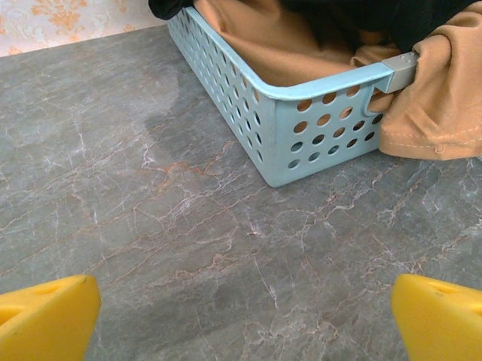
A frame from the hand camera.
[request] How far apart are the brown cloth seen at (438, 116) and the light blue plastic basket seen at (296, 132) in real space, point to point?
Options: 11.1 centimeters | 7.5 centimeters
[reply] 7.5 centimeters
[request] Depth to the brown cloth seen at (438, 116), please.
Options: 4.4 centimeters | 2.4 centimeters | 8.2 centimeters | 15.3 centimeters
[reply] 15.3 centimeters
